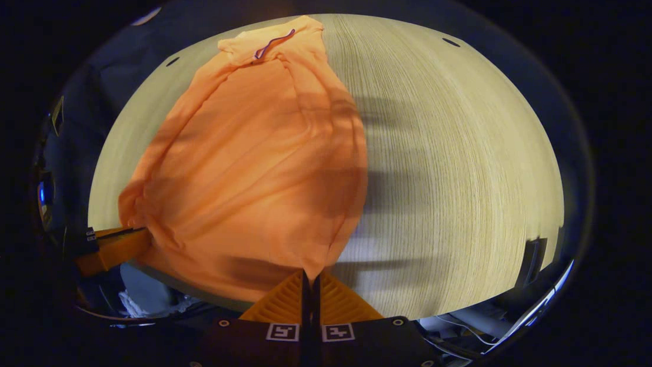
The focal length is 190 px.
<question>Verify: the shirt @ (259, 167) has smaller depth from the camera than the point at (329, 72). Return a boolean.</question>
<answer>True</answer>
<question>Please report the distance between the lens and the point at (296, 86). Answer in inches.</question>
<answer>It's 7.5 in away.</answer>
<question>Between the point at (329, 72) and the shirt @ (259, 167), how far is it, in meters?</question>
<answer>Roughly 0.156 m.</answer>
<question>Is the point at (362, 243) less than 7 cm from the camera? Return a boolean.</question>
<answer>False</answer>
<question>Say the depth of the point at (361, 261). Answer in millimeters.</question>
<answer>About 142 mm.</answer>
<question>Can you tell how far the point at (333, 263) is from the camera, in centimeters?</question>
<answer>The point at (333, 263) sits about 13.9 cm away.</answer>
